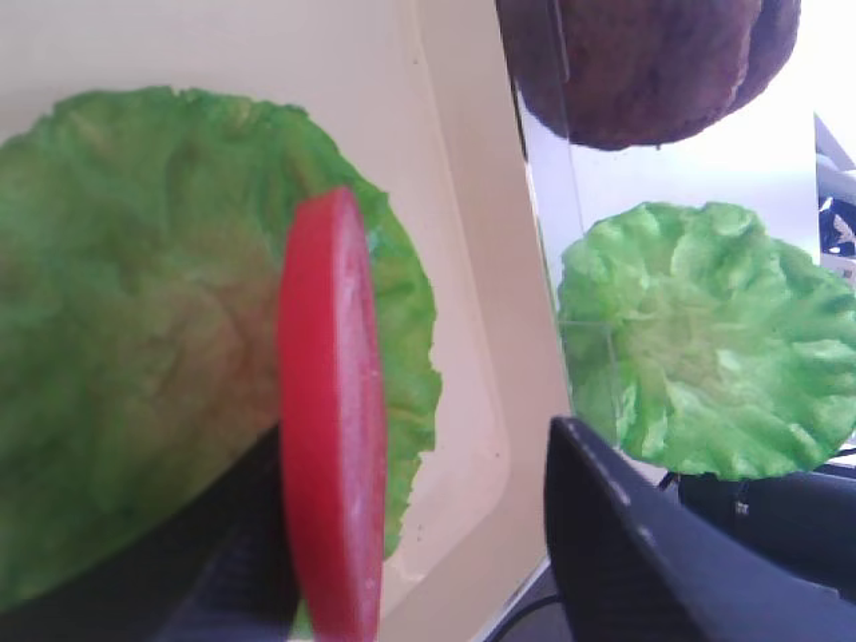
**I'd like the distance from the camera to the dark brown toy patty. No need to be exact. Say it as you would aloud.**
Two hundred six millimetres

